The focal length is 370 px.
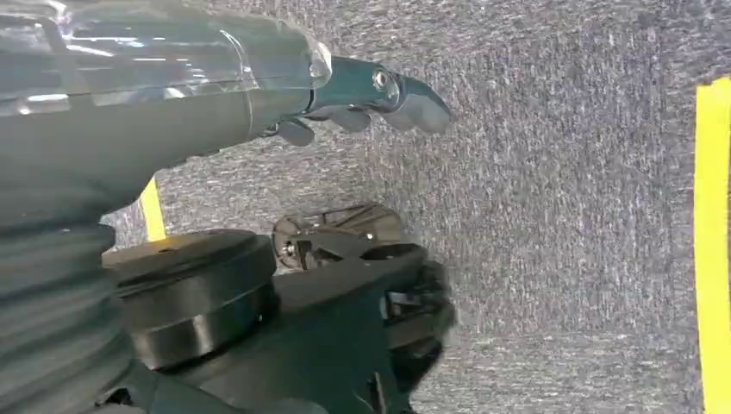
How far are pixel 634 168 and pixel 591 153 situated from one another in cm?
3.6

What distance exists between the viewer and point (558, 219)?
330mm

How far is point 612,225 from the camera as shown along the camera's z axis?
12.60 inches

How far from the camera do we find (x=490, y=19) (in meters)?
0.315

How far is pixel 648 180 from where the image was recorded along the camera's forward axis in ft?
1.007

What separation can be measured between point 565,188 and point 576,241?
5.0 cm

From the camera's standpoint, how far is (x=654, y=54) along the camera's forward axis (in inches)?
11.46

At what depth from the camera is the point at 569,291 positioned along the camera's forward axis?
0.338 metres

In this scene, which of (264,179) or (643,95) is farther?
(264,179)

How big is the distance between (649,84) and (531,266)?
0.178 m

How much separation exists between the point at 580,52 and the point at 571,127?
2.39 inches

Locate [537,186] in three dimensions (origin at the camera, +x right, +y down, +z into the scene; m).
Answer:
(0.149, -0.020, 0.330)

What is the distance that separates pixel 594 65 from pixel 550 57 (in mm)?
35

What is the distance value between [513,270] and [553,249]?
1.60 inches

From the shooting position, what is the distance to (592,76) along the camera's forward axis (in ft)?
0.994

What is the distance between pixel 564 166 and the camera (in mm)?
321

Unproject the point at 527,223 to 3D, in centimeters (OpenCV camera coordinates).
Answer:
(14.3, 1.4, 33.8)

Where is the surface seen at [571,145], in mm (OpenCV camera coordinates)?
(173, -55, 317)

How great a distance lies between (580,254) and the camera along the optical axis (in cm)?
33.0
